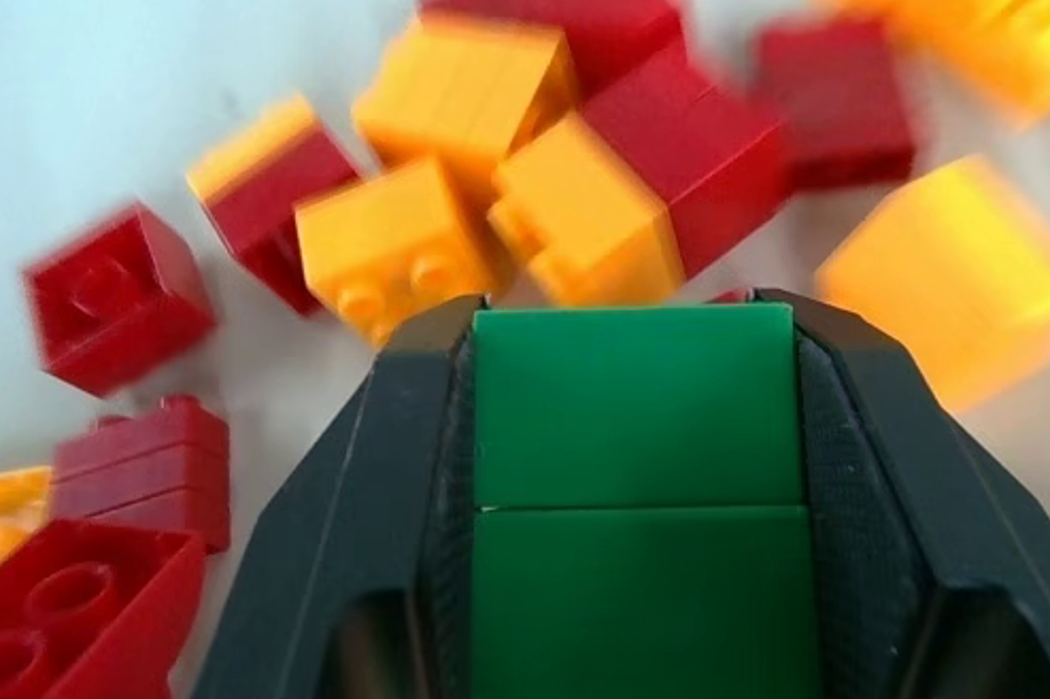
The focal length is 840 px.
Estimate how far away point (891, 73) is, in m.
0.160
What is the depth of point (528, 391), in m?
0.084
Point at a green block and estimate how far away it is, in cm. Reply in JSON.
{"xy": [619, 404], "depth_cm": 8.2}
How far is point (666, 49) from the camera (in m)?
0.155
